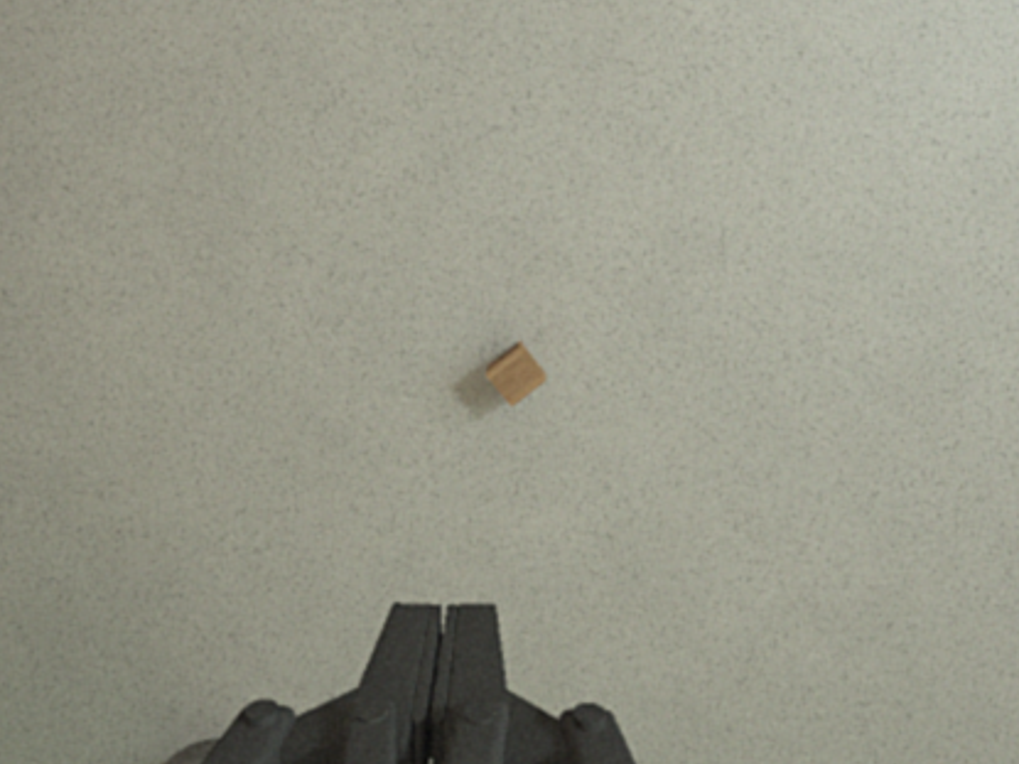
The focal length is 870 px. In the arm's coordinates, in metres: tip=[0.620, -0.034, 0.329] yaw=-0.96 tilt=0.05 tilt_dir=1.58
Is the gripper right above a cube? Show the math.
Cube: at (516, 374)
Going straight down, the gripper lands at: (508, 356)
Offset right in the image ≈ 0.005 m
Offset up in the image ≈ -0.008 m
Image right, in the arm's axes = (cos(yaw), sin(yaw)) = (cos(-0.96), sin(-0.96)) = (0.574, -0.819)
Image up, in the arm's axes = (-sin(yaw), cos(yaw)) = (0.819, 0.574)
Move = offset right × image right + offset up × image up = 0.005 × (0.574, -0.819) + (-0.008) × (0.819, 0.574) = (-0.004, -0.009) m
New position = tip + move = (0.620, -0.034) + (-0.004, -0.009) = (0.616, -0.043) m
Length of the move = √((-0.004)² + (-0.009)²) = 0.010 m
Lined up (within 0.02 m)? 0.010 < 0.02, so yes
